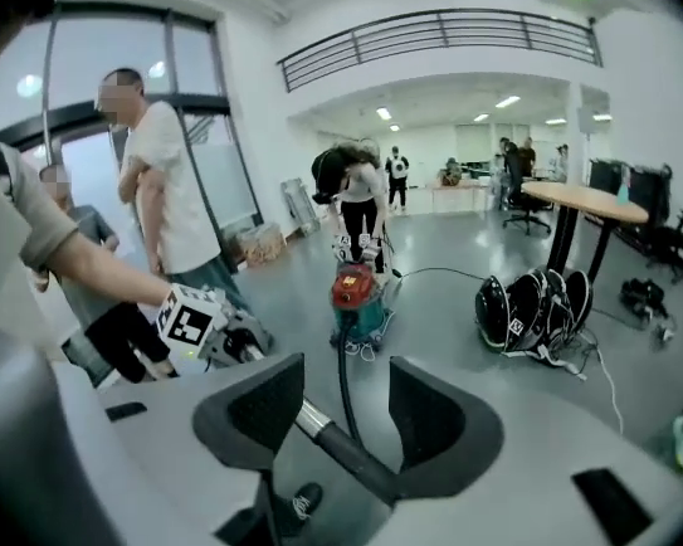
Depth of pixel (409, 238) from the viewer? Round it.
2.51 meters
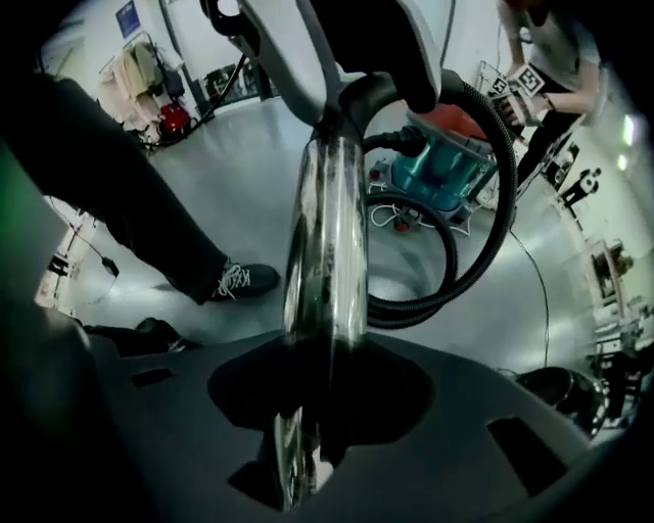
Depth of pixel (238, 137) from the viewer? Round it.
0.93 meters
